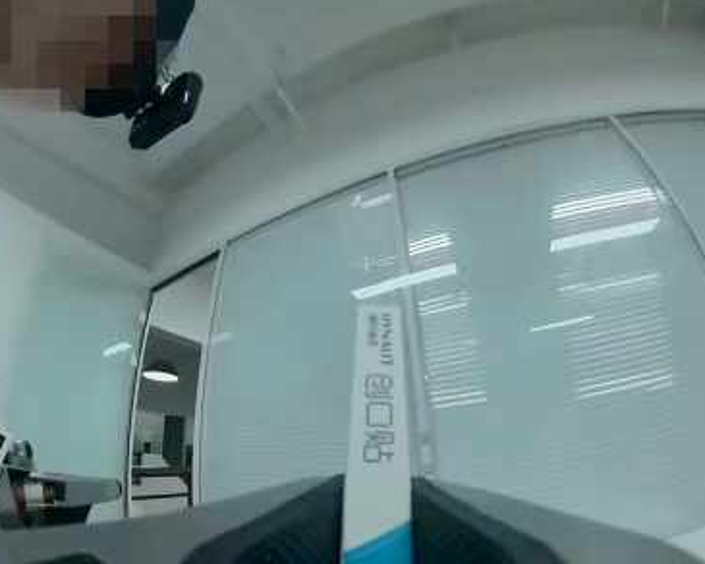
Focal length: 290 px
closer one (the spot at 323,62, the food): not visible
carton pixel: 375,420
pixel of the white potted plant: no white potted plant visible
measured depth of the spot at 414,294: 3 ft
